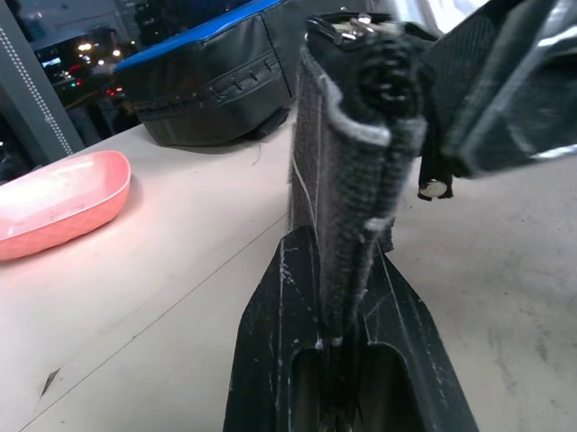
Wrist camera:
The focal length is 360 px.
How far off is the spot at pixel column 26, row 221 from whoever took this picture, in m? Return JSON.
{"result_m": 0.339}
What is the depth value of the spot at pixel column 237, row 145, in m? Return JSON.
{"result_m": 0.420}
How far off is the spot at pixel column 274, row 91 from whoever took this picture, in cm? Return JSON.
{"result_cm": 39.2}
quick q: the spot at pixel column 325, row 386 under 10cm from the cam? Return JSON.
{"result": true}
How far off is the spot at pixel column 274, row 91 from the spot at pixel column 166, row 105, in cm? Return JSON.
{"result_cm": 12.8}
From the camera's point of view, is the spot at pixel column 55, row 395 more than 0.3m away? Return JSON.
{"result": false}
